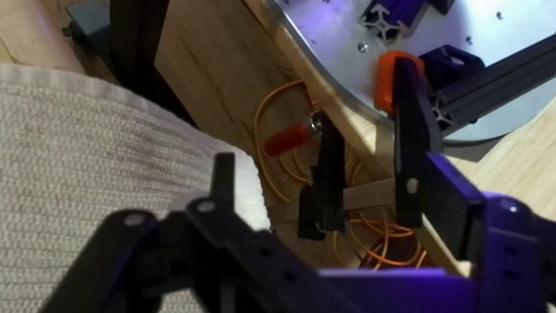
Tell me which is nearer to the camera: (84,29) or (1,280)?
(1,280)

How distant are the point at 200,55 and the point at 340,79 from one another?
2.865ft

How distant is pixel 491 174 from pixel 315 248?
82.7 cm

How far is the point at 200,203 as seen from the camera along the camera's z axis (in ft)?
0.397

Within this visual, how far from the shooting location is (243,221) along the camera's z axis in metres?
0.114

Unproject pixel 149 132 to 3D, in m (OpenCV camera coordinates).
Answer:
(-0.059, -0.011, 0.197)

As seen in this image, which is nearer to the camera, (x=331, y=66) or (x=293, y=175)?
(x=331, y=66)

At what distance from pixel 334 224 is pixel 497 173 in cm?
11.6

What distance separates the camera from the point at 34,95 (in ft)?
0.605

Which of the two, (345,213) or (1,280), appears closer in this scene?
(1,280)

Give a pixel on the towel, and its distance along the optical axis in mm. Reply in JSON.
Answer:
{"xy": [43, 187], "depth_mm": 182}

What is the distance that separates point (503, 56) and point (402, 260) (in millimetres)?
932

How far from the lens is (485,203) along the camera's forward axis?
132mm

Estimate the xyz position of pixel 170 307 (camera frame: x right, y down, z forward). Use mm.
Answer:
(-47, 65, 193)

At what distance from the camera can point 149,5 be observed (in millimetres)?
625

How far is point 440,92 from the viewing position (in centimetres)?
26.9

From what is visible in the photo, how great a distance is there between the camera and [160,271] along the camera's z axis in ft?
0.371

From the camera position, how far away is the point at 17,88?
0.600 ft
